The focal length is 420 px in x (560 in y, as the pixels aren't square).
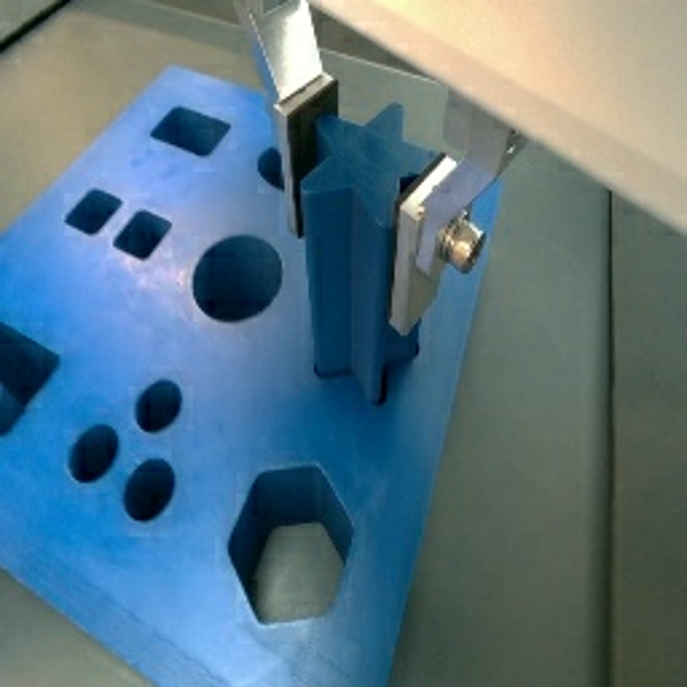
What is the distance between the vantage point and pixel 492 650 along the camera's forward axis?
0.585 feet

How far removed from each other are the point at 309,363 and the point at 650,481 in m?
0.16

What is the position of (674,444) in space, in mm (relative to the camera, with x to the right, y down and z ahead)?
(156, 35, 190)

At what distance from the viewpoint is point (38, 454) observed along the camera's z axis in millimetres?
159

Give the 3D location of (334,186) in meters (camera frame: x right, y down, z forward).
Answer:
(-0.001, -0.035, 0.126)

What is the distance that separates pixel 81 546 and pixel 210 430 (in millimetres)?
52

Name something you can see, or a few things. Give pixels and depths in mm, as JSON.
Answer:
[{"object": "holed block", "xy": [162, 403], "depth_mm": 180}]

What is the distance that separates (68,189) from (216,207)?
0.08 meters

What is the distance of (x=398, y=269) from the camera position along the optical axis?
12.2 centimetres

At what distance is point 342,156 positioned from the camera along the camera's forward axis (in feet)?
0.43

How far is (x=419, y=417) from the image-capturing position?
0.17m

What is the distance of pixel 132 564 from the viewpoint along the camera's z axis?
14.2cm

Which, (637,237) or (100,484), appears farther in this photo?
(637,237)

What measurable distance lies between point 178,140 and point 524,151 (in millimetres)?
262

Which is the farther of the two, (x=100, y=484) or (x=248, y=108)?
(x=248, y=108)

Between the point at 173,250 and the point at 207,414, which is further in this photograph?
the point at 173,250

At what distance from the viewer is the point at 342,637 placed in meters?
0.13

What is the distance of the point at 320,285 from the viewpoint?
14.3cm
